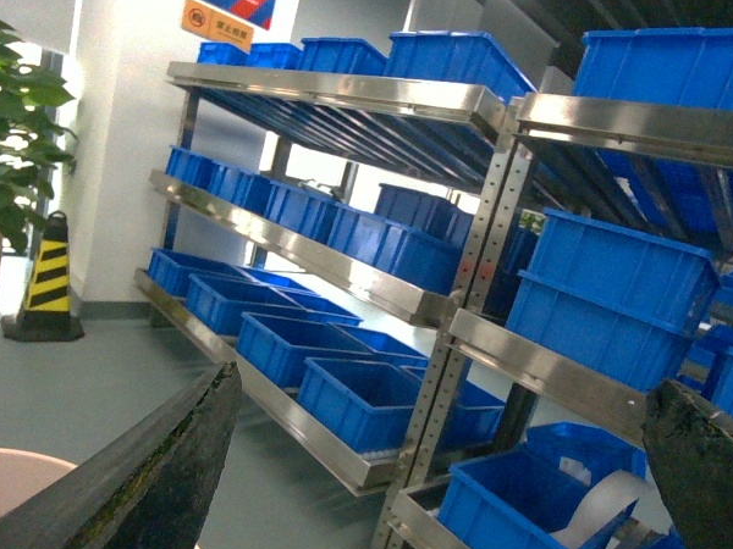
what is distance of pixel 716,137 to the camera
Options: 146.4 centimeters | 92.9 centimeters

92.9 centimeters

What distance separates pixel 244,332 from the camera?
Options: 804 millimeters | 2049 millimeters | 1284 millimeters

2049 millimeters

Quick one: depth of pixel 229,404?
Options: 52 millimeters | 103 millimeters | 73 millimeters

103 millimeters

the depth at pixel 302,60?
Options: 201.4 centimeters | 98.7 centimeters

201.4 centimeters

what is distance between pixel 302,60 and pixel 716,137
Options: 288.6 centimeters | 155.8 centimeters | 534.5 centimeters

155.8 centimeters

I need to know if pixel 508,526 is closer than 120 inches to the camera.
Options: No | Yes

Yes

